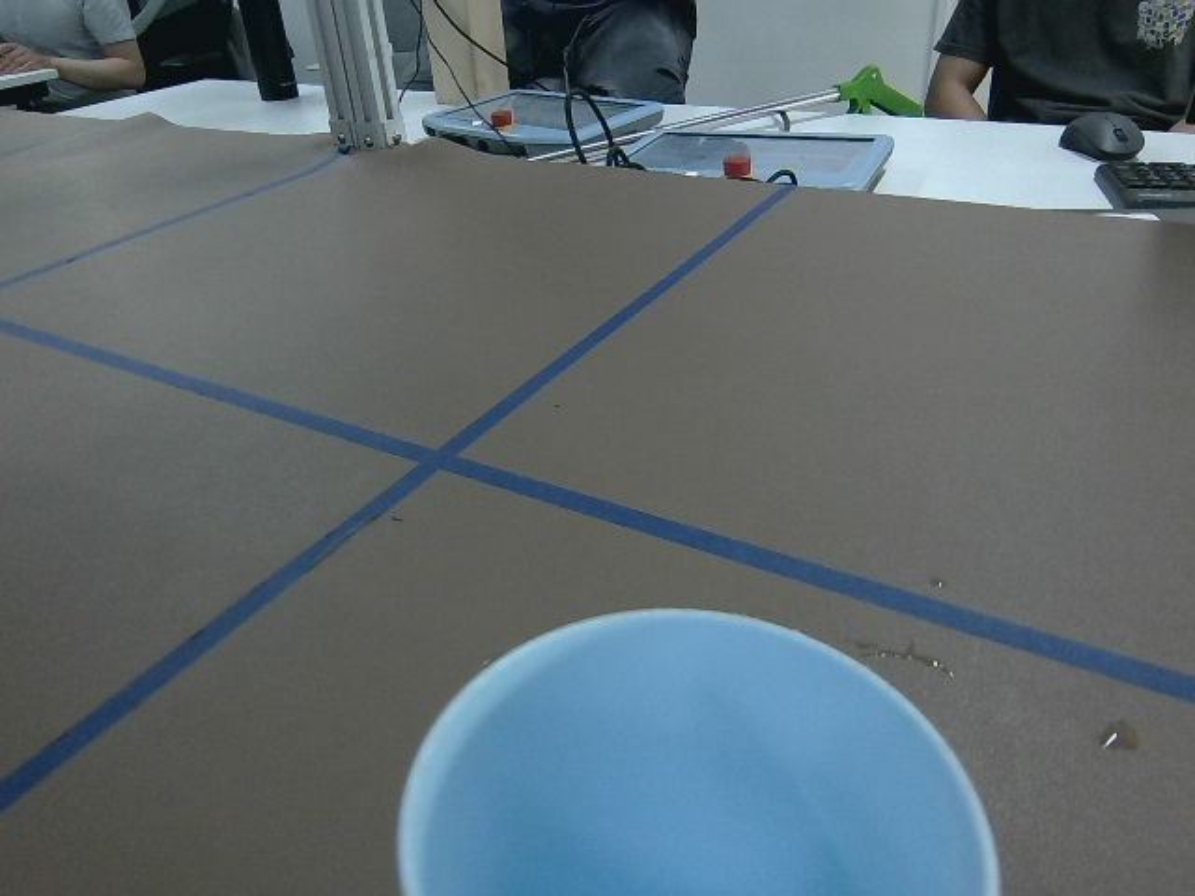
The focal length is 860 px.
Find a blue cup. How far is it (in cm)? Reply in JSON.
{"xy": [654, 751], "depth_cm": 16.0}
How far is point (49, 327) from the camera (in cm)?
49.1
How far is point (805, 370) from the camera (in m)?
0.39
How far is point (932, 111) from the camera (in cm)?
156.1
